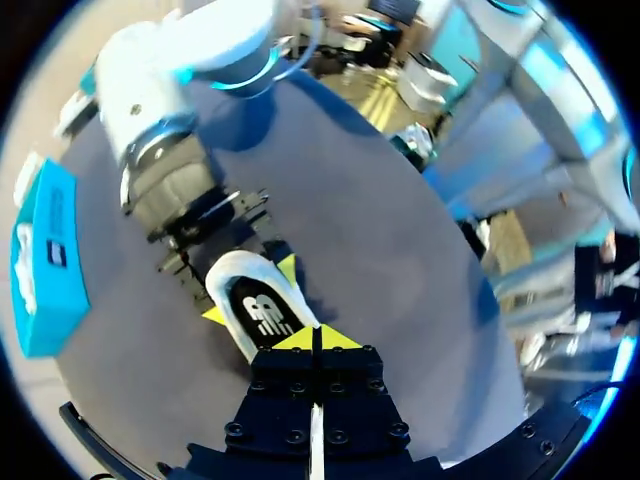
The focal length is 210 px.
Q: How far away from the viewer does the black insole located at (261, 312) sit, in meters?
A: 0.210 meters
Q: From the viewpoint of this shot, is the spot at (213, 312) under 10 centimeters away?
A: nope
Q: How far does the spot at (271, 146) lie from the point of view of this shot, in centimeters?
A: 31.3 centimeters
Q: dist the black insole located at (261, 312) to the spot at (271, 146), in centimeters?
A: 25.4 centimeters
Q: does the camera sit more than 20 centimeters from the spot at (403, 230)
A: yep
